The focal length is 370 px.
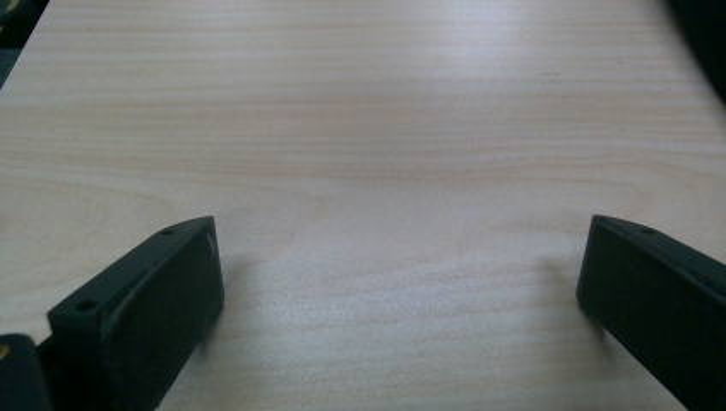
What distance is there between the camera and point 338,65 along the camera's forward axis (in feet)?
0.45

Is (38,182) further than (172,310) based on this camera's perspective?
Yes

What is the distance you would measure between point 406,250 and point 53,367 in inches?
3.03

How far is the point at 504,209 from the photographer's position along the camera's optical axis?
0.11m

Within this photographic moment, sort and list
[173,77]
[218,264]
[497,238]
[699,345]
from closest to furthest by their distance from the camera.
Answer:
1. [699,345]
2. [218,264]
3. [497,238]
4. [173,77]

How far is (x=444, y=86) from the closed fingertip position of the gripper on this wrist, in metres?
0.06

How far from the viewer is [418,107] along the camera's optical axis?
0.419 ft

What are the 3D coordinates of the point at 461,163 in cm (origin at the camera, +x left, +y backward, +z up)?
(-3.1, -11.7, 1.3)

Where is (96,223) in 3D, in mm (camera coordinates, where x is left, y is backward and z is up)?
(78, -108, -5)

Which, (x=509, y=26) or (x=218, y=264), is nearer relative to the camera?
(x=218, y=264)

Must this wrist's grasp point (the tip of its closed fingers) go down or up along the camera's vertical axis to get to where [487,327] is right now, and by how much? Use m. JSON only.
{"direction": "down", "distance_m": 0.024}

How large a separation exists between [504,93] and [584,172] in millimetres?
38

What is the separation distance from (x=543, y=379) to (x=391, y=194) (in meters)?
0.06

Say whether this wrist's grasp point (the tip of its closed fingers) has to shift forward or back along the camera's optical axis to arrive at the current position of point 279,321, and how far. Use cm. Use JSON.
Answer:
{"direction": "back", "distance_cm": 1.8}

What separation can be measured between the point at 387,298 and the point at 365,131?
0.06 m

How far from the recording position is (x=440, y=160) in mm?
118

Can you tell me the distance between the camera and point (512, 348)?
0.303 feet

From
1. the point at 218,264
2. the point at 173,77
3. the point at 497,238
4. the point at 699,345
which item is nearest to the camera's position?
the point at 699,345

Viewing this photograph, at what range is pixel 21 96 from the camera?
0.13 meters

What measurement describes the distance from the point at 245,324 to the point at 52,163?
0.278 feet

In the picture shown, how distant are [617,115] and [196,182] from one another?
0.462 ft

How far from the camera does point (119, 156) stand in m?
0.12

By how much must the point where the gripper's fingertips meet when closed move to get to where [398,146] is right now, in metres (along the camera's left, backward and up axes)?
(-0.002, -0.007, 0.027)

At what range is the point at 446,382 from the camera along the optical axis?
8.9 cm

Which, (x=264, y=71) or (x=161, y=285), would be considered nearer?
(x=161, y=285)

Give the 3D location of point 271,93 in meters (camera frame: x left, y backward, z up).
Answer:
(0.032, -0.131, 0.040)

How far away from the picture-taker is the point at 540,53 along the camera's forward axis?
0.457 ft
